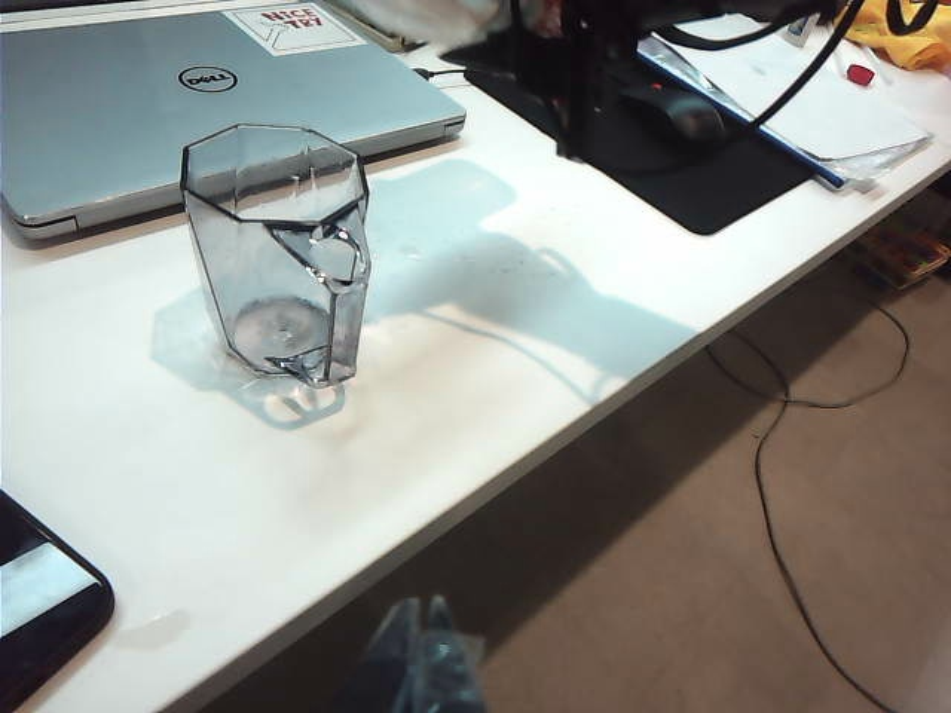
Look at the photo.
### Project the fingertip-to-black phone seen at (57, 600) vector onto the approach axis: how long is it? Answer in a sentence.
It's 107 mm.

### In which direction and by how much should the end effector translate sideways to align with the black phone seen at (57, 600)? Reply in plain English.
For the black phone seen at (57, 600): 149 mm to the left.

